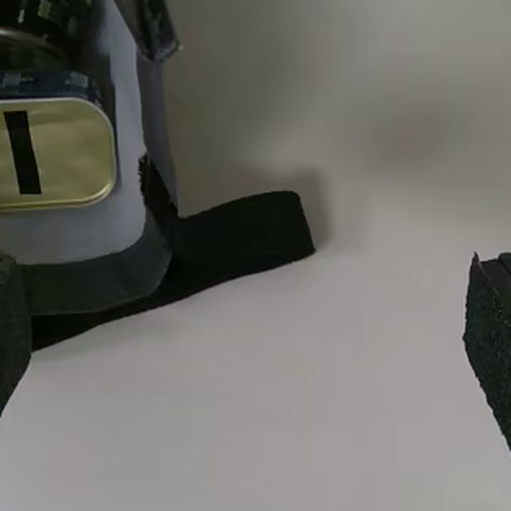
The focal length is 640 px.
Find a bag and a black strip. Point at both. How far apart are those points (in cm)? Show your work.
Bag: at (116, 258), depth ≈ 30.5 cm
Black strip: at (25, 165), depth ≈ 29.6 cm
Gap in the image plane ≈ 5.9 cm
Depth gap = 30.5 - 29.6 = 0.9 cm
Distance = sqrt(gap in the image plane^2 + depth gap^2) = sqrt(5.9^2 + 0.9^2) = 6.0 cm
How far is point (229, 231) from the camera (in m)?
0.274
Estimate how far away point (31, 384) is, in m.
0.322
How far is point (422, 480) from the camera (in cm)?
24.6
